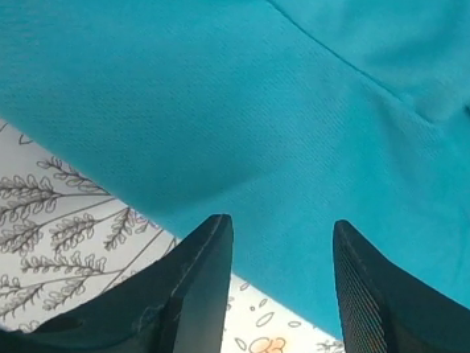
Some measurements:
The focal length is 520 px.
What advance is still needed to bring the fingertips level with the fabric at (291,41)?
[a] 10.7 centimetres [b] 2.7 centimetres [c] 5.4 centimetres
c
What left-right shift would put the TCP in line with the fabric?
0.4 centimetres to the right
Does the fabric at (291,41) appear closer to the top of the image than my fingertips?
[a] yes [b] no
a
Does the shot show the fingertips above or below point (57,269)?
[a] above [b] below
a
